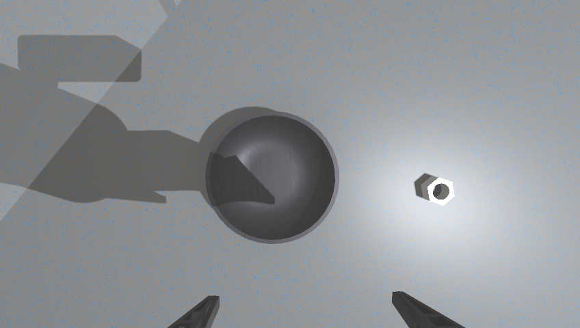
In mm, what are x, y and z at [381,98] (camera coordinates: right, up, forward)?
(72, 51, 202)

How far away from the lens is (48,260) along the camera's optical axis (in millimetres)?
210

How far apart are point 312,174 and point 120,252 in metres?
0.169

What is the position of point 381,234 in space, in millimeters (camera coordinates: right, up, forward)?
(74, -58, 210)

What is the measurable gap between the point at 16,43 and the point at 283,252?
263 mm

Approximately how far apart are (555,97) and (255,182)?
0.245 meters

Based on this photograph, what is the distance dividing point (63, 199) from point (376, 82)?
26.5 cm

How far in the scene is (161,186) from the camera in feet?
0.675

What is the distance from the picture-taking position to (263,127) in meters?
0.190

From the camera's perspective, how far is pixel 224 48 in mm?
198

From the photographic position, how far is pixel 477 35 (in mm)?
198

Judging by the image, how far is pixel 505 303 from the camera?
21.4 centimetres

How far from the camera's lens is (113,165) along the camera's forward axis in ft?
0.671

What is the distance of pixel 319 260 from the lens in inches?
8.30
